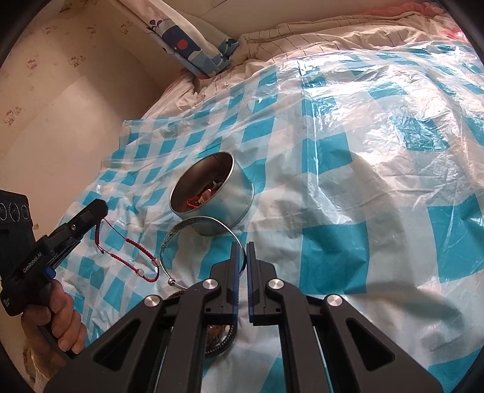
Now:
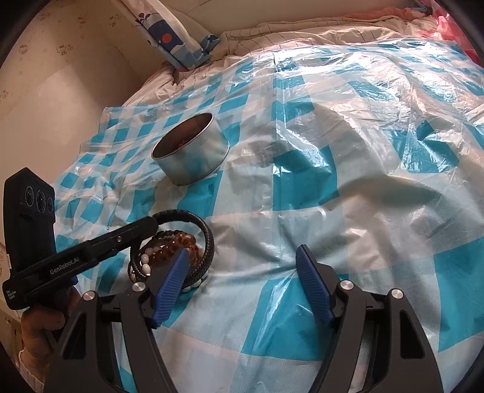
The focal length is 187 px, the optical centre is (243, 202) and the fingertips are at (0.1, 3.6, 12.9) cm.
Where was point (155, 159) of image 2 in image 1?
[175, 211]
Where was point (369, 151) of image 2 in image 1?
[408, 250]
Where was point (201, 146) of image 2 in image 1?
[223, 202]
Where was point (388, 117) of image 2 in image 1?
[435, 183]
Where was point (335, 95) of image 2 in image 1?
[375, 141]
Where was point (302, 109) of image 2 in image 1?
[338, 158]
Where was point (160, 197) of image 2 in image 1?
[184, 246]
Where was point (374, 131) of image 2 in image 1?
[418, 212]
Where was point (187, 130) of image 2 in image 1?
[208, 167]
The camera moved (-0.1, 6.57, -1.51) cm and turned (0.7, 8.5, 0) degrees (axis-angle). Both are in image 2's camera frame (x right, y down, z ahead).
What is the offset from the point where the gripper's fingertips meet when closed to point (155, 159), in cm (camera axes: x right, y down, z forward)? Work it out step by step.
Match in image 1: (175, 211)
Lens distortion: too large to triangulate
Depth by eye ≈ 20.8 cm
Right of the camera ≈ -10.9 cm
Down from the camera ≈ -5.4 cm
From the fingertips = (right, down, depth) - fingertips = (-10.9, -5.4, 20.8) - (0.1, 3.6, 12.9) = (-11.0, -9.0, 7.9) cm
Between the fingers? no
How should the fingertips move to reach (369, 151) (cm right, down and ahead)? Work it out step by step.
Match in image 1: (408, 250)
Lens distortion: too large to triangulate
Depth by eye ≈ 11.1 cm
Right of the camera ≈ 9.3 cm
Down from the camera ≈ -3.8 cm
From the fingertips = (right, down, depth) - fingertips = (9.3, -3.8, 11.1) - (0.1, 3.6, 12.9) = (9.2, -7.4, -1.8) cm
Between the fingers? no
